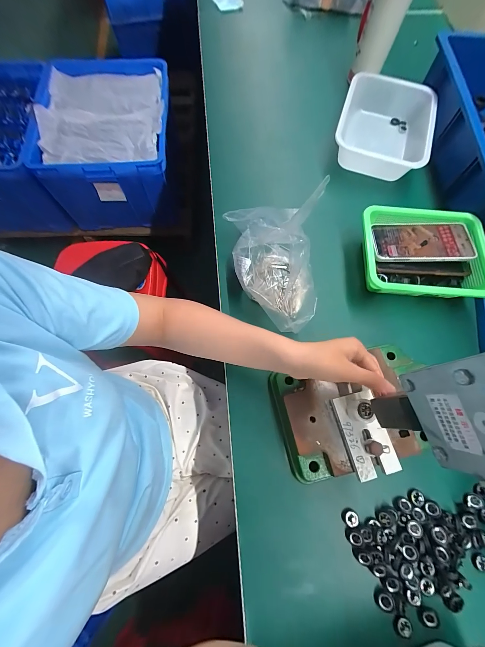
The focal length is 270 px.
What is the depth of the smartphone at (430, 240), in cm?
46.3
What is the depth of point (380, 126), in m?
0.542
